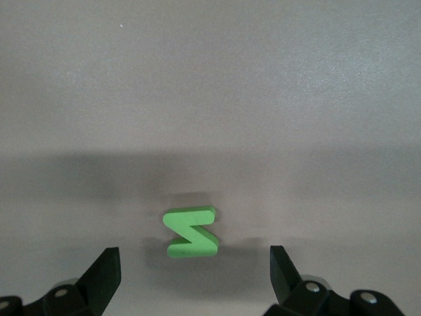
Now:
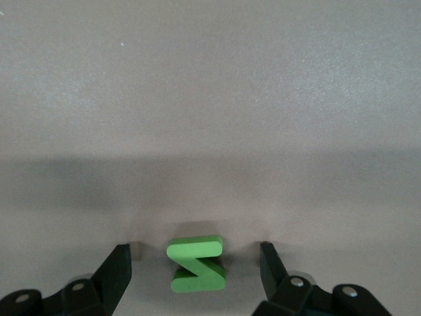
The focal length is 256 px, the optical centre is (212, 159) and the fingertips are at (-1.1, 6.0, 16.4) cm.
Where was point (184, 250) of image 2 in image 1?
[179, 218]
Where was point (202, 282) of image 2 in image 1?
[196, 248]
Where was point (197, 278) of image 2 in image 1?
[191, 245]
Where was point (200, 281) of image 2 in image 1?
[194, 247]
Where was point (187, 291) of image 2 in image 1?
[182, 257]
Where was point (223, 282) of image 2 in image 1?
[216, 248]
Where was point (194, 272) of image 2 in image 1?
[188, 238]
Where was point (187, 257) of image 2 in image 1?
[182, 225]
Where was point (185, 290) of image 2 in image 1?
[180, 256]
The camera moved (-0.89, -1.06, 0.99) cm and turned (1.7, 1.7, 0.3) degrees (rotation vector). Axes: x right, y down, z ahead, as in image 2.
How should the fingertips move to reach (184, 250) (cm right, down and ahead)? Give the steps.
Match in image 1: (179, 218)
Lens distortion: small
Without the rotation = (179, 218) rotated by (-1.7, -1.7, -0.3) degrees = (171, 227)
Shift in y = 227 - 250 = -23 px
Pixels from centre = 227 - 159 = 68 px
Depth = (focal length * move down - pixels from centre * move ahead) / shift = (256 * (-1.06) - 68 * 0.99) / (-23) = (-271.36 - 67.32) / (-23) = -338.68 / (-23) = 14.7 cm
Right of the camera = (x - centre x) * depth / focal length = (184 - 212) * 14.7 / 256 = -1.6 cm
Down from the camera = (y - centre y) * depth / focal length = (250 - 159) * 14.7 / 256 = 5.2 cm
From the fingertips = (right, down, depth) - fingertips = (-1.6, 5.2, 14.7) - (-1.1, 6.0, 16.4) = (-0.5, -0.8, -1.7) cm
If I closed now, would that point be between the fingertips? yes
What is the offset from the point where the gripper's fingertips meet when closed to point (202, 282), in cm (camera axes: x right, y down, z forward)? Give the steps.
Match in image 1: (196, 248)
Lens distortion: small
Without the rotation = (196, 248) rotated by (-1.7, -1.7, -0.3) degrees = (189, 257)
Shift in y = 257 - 282 = -25 px
Pixels from centre = 257 - 159 = 98 px
Depth = (focal length * move down - pixels from centre * move ahead) / shift = (256 * (-1.06) - 98 * 0.99) / (-25) = (-271.36 - 97.02) / (-25) = -368.38 / (-25) = 14.7 cm
Right of the camera = (x - centre x) * depth / focal length = (202 - 212) * 14.7 / 256 = -0.6 cm
Down from the camera = (y - centre y) * depth / focal length = (282 - 159) * 14.7 / 256 = 7.1 cm
From the fingertips = (right, down, depth) - fingertips = (-0.6, 7.1, 14.7) - (-1.1, 6.0, 16.4) = (0.5, 1.1, -1.7) cm
If I closed now, would that point be between the fingertips? maybe
